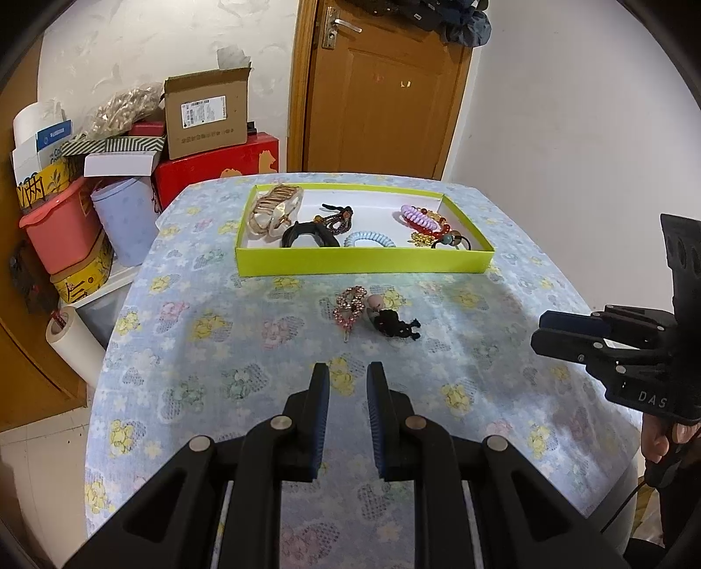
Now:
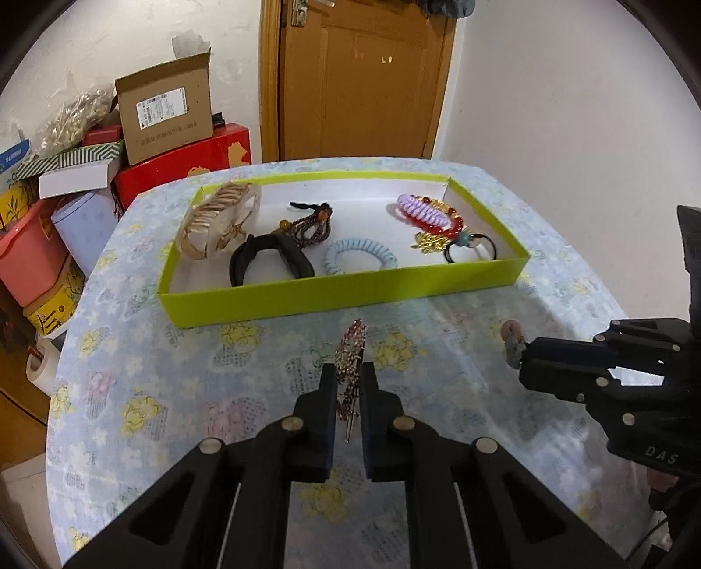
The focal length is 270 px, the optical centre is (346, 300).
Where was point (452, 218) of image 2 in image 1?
[442, 224]
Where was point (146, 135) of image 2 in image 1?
[187, 135]
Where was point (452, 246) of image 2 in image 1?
[438, 243]
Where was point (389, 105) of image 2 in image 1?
[405, 127]
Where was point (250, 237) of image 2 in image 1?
[296, 223]
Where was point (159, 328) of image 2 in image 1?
[225, 276]
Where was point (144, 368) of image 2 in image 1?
[213, 298]
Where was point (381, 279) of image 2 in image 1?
[386, 256]
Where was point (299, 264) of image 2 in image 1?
[331, 243]
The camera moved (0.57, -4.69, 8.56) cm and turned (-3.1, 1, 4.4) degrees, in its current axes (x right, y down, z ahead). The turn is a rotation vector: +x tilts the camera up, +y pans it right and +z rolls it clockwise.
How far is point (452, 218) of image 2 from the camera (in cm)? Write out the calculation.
Match in image 1: (442, 224)
Lens distortion: too large to triangulate
Estimated depth ≈ 26.0 cm
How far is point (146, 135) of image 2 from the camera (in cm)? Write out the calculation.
Match in image 1: (187, 135)
Lens distortion: too large to triangulate
Estimated depth ≈ 42.9 cm
